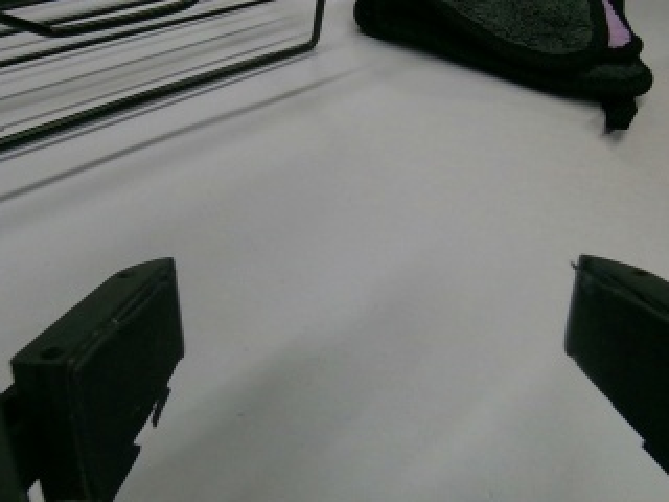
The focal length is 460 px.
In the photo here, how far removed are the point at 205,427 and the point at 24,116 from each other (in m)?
0.16

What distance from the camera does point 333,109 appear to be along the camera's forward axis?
21.4 cm

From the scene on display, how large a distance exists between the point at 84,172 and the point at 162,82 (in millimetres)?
63

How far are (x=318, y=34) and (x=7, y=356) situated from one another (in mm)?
200

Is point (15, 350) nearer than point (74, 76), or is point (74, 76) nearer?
point (15, 350)

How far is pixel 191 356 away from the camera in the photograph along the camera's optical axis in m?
0.14

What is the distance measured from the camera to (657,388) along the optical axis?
0.234 ft

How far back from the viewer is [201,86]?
0.21 m

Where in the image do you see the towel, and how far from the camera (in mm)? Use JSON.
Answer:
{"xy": [511, 32], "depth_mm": 238}

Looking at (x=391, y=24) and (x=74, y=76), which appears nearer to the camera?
(x=74, y=76)

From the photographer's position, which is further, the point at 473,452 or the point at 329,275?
the point at 329,275

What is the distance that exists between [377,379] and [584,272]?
74 millimetres

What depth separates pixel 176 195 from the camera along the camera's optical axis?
0.17 m

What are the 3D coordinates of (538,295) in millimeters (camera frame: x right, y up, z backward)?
(74, -16, -166)

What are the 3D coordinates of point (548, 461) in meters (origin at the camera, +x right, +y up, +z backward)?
(0.062, -0.061, -0.132)

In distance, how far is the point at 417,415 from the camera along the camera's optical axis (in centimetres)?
13.6

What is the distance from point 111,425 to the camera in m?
0.07

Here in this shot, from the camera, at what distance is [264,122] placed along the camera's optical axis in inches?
8.03
